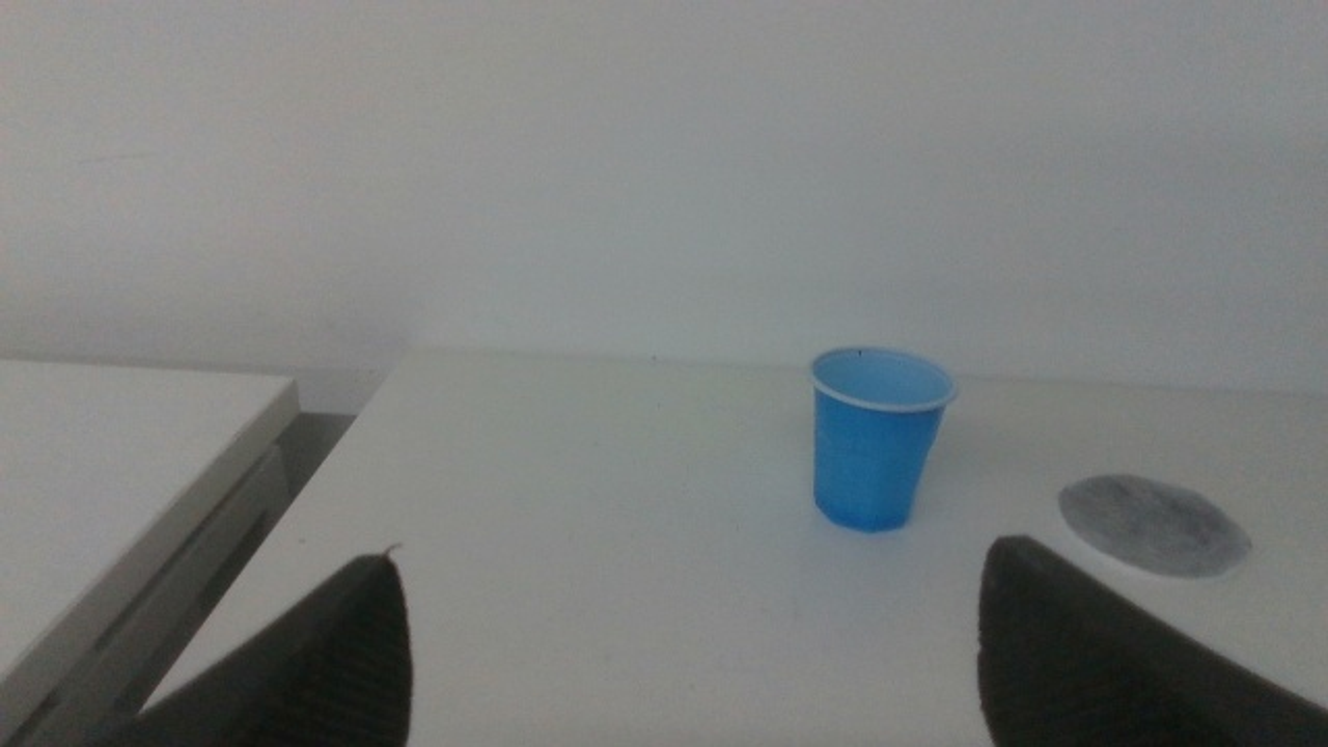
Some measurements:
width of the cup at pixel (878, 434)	5.8 cm
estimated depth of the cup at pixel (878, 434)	44.1 cm
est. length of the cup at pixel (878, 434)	9.6 cm
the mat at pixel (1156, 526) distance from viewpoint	47.6 cm
